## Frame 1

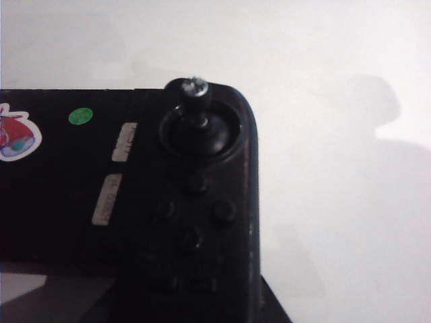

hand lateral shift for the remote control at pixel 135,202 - left 2 centimeters
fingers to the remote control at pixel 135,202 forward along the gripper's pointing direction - 1 centimeter
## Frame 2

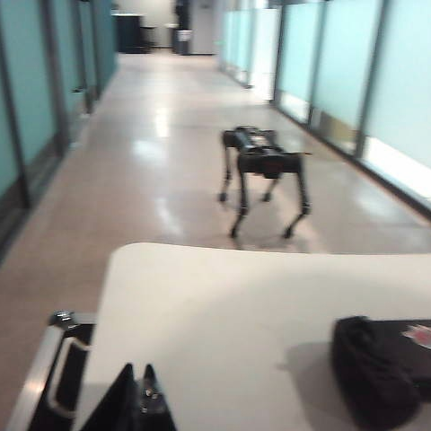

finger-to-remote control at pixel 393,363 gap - 35 centimeters
